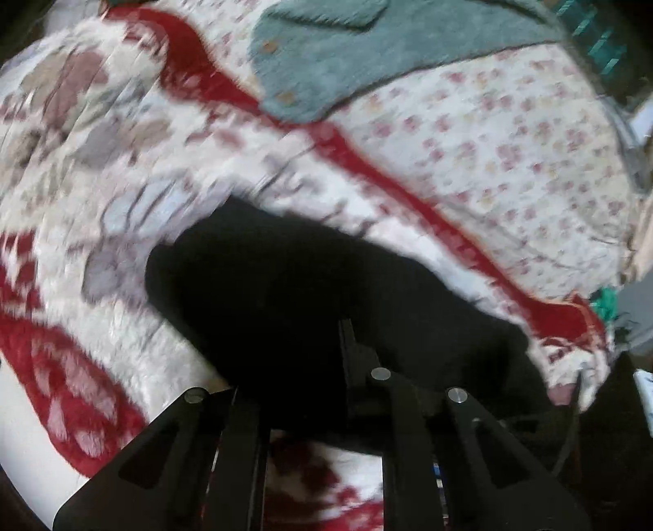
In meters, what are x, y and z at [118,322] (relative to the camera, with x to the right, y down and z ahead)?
(-0.110, 0.029, 0.099)

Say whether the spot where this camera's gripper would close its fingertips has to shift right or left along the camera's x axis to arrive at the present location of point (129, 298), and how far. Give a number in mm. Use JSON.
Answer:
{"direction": "left", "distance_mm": 105}

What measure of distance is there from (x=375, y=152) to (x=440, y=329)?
303 millimetres

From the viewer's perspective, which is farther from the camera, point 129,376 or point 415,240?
point 415,240

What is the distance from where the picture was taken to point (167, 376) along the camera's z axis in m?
0.110

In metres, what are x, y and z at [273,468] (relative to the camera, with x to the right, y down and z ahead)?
(-0.029, 0.118, 0.110)

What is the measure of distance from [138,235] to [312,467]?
0.192 metres

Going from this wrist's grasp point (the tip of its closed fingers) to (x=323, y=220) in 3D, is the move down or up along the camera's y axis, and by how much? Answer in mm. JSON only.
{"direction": "up", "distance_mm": 76}

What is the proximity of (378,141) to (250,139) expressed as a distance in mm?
215

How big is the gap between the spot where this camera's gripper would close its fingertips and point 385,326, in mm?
72

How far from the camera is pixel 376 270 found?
0.198 meters

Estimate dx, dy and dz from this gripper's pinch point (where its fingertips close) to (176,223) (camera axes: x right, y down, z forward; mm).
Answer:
(-99, -64, 16)

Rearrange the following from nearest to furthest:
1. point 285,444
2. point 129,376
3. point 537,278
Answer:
point 129,376 < point 285,444 < point 537,278

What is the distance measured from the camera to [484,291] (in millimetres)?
302

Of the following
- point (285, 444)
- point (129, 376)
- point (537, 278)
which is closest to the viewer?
point (129, 376)

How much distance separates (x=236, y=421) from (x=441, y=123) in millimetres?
458

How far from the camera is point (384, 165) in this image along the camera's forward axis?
386 millimetres

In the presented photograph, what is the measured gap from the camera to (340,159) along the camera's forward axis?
0.317 metres

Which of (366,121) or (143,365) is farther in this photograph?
(366,121)

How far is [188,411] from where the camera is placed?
0.205ft

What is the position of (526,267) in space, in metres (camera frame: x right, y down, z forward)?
(0.445, 0.001, 0.418)

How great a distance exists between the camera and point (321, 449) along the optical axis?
12.8 centimetres

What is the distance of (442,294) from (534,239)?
39.0cm

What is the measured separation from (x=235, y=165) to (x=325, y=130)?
6.62 inches

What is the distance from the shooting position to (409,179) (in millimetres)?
389

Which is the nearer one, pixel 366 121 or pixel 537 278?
pixel 366 121

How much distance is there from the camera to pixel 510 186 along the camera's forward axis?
36.1 centimetres
